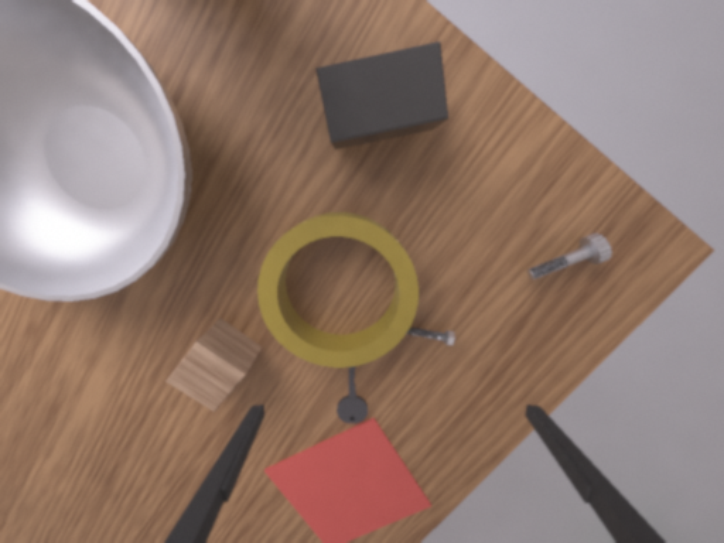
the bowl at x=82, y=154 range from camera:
0.190 meters.
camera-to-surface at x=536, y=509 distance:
1.309 meters.
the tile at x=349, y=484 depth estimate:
0.264 meters.
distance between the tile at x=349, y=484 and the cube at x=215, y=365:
0.161 meters.
